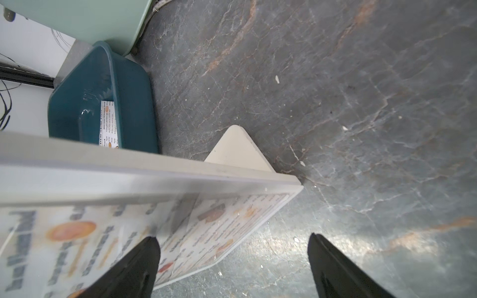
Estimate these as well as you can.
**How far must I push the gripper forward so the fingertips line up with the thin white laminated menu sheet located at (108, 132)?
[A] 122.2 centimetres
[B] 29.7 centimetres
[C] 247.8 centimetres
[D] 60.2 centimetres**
B

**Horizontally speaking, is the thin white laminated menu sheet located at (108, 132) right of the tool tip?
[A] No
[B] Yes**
A

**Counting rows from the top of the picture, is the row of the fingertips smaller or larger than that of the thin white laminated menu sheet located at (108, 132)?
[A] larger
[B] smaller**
A

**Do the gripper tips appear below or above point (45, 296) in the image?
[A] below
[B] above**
B

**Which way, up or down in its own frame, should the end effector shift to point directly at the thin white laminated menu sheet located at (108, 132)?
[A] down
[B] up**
A

